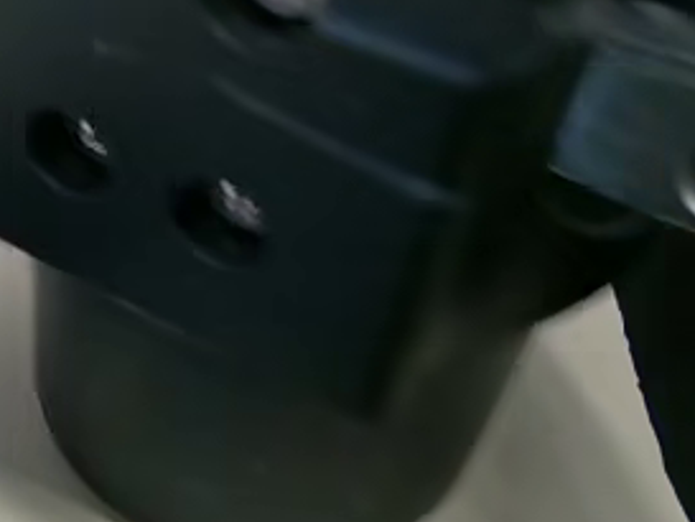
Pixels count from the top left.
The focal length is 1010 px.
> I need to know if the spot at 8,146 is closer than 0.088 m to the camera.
Yes.
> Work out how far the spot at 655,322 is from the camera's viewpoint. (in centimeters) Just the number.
9.2
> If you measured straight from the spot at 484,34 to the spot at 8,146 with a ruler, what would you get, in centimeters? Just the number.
3.0
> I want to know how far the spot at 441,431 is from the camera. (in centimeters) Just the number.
8.7
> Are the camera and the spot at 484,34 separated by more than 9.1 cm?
No.
